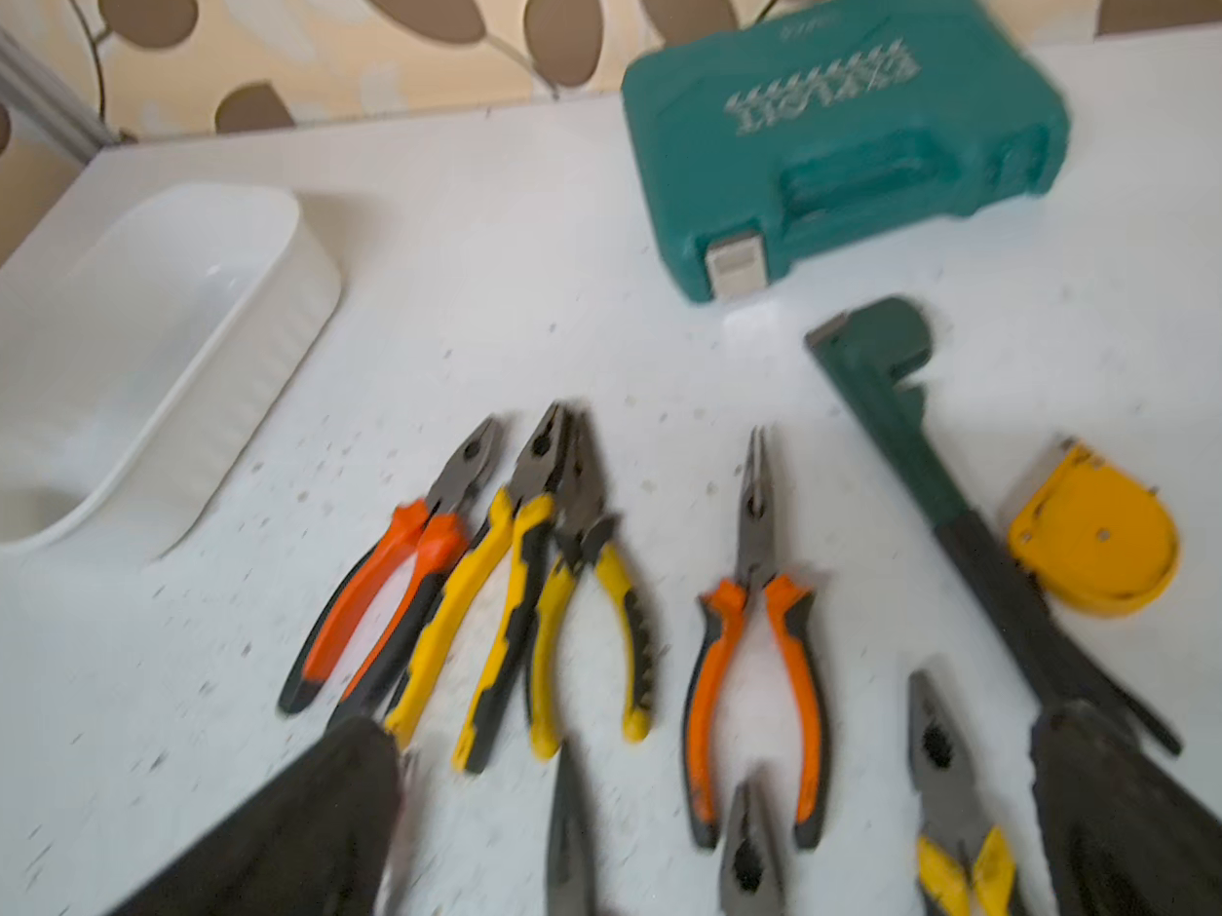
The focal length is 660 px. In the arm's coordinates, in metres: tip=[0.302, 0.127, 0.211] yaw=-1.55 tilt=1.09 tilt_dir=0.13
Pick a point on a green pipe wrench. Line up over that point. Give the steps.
Green pipe wrench: at (887, 386)
Where the gripper would land: (803, 836)
Gap right in the picture ≈ 0.057 m
Gap up in the picture ≈ 0.178 m
Picture right, in the arm's axes = (cos(yaw), sin(yaw)) = (cos(-1.55), sin(-1.55)) = (0.021, -1.000)
Picture up, in the arm's axes = (-sin(yaw), cos(yaw)) = (1.000, 0.021)
Move = gap right × picture right + gap up × picture up = 0.057 × (0.021, -1.000) + 0.178 × (1.000, 0.021) = (0.179, -0.053) m
Goal = tip + move = (0.302, 0.127) + (0.179, -0.053) = (0.481, 0.074) m
Length of the move = √(0.179² + (-0.053)²) = 0.187 m
Already lined up (within 0.02 m)? 0.187 ≥ 0.02, so no
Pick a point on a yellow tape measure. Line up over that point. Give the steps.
Yellow tape measure: at (1089, 540)
Where the gripper would land: (803, 836)
Gap right in the picture ≈ 0.127 m
Gap up in the picture ≈ 0.097 m
Picture right, in the arm's axes = (cos(yaw), sin(yaw)) = (cos(-1.55), sin(-1.55)) = (0.021, -1.000)
Picture up, in the arm's axes = (-sin(yaw), cos(yaw)) = (1.000, 0.021)
Move = gap right × picture right + gap up × picture up = 0.127 × (0.021, -1.000) + 0.097 × (1.000, 0.021) = (0.100, -0.125) m
Goal = tip + move = (0.302, 0.127) + (0.100, -0.125) = (0.402, 0.002) m
Length of the move = √(0.100² + (-0.125)²) = 0.160 m
Already lined up (within 0.02 m)? 0.160 ≥ 0.02, so no
